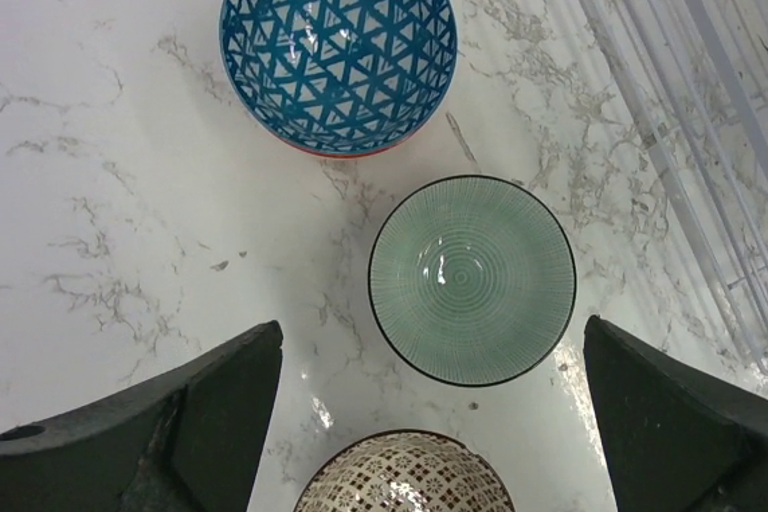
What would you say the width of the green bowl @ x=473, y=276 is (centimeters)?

Around 11.1 cm.

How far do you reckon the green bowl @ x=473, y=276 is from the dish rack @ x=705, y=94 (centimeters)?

Around 22.0 cm.

